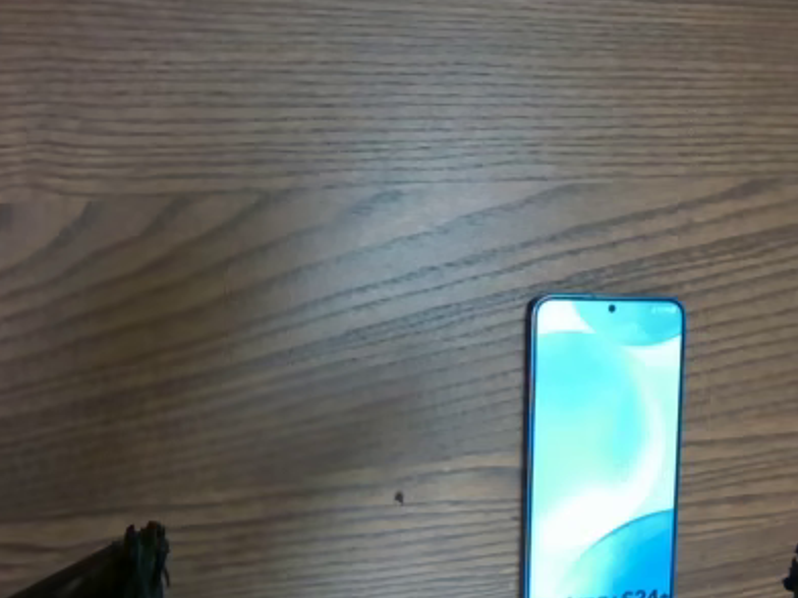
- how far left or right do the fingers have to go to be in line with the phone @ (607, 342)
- 5.7 centimeters to the right.
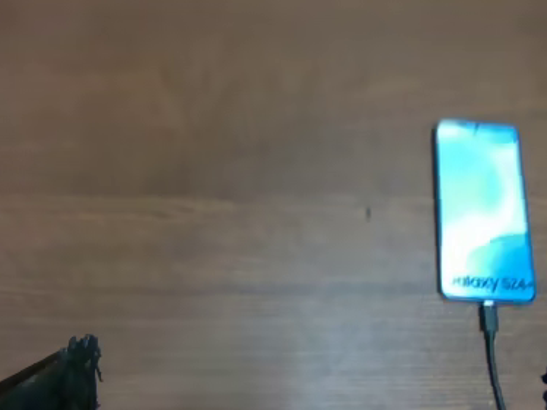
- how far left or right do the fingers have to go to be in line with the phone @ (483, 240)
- 12.5 centimeters to the right.
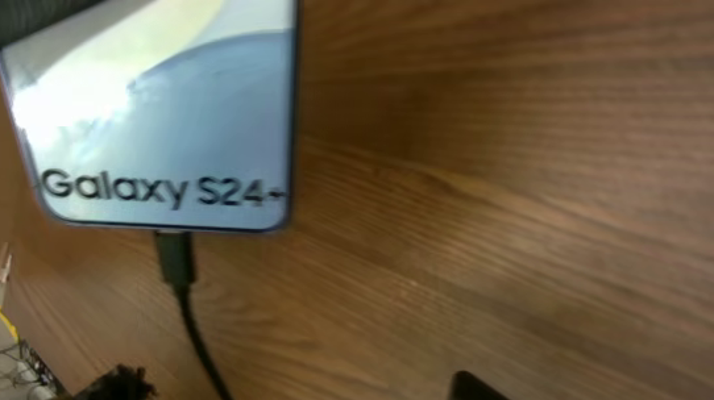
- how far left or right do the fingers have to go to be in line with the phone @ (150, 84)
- 3.6 centimeters to the left.
